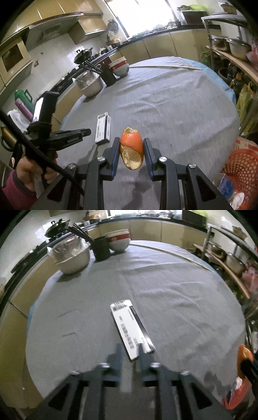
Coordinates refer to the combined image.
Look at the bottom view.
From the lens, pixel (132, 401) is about 13.8 centimeters away.
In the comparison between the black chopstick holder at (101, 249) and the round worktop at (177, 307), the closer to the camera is the round worktop.
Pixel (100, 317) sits 23.9 centimeters from the camera.
